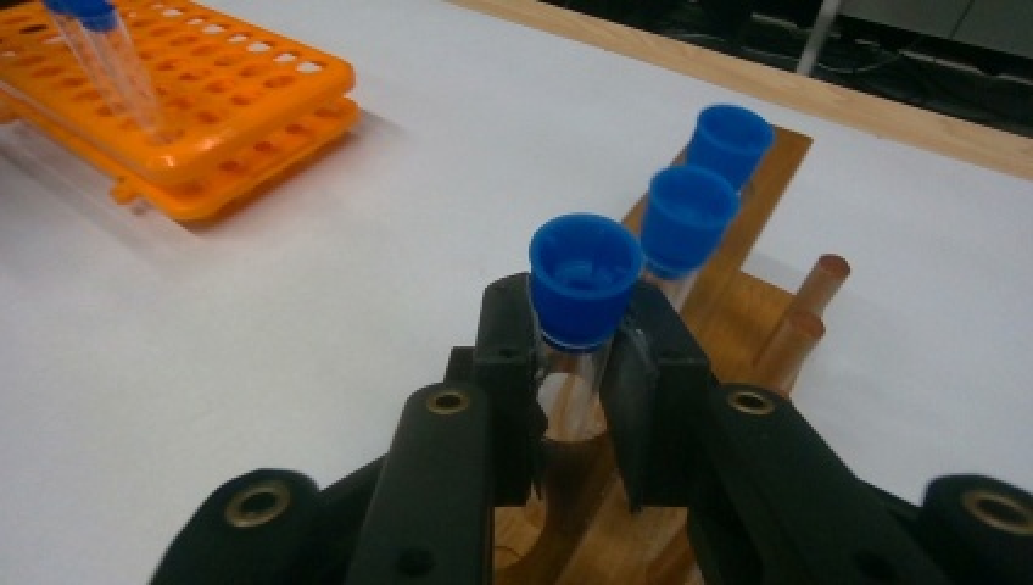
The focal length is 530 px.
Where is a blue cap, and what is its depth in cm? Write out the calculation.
Pixel: (734, 137)
Edge pixels: (698, 126), (760, 160)
Span in the image = √((760 - 698)² + (160 - 126)²) = 71 px
Physical span ≈ 1.4 cm
Depth = focal length · physical span / span in the image = 530 · 1.4 / 71 = 10.5 cm
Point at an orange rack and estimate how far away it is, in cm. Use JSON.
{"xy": [257, 106], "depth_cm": 26.6}
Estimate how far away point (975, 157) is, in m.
0.353
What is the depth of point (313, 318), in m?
0.238
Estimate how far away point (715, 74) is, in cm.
43.0
